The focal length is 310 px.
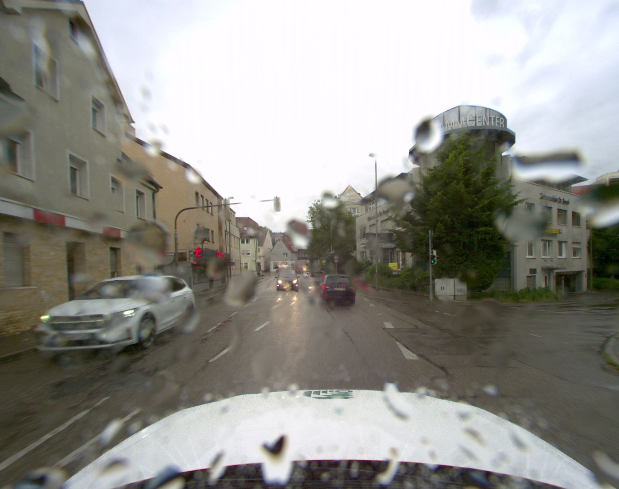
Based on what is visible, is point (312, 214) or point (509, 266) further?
point (312, 214)

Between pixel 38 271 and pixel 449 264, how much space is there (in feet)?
66.0

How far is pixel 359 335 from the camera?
24.2 feet

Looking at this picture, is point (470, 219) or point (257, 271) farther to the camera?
point (257, 271)

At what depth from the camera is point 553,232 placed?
28.4 meters

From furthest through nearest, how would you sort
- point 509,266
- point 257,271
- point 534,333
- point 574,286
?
point 257,271
point 574,286
point 509,266
point 534,333

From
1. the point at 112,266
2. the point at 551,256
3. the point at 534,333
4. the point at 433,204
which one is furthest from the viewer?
the point at 551,256

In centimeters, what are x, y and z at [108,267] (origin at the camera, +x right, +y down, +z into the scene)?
(-822, 97, 1289)

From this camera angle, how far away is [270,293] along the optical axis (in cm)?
2094

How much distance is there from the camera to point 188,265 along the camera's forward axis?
928 inches

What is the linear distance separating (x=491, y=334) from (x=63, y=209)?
44.7ft

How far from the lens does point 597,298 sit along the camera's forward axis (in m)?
26.2

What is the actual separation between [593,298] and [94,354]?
120 feet

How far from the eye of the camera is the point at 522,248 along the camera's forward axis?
25.3 metres

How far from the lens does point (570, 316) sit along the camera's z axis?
1333 centimetres

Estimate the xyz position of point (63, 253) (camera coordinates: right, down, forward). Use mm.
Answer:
(-8121, 348, 10525)

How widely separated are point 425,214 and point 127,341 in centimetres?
1904

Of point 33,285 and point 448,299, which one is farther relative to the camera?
point 448,299

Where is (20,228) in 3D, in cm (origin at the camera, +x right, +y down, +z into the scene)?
(-807, -39, 903)

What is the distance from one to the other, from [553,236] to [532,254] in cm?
388

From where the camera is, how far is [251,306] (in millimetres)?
13983

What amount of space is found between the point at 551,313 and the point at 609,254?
31385 mm

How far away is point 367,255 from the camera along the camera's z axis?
3684cm
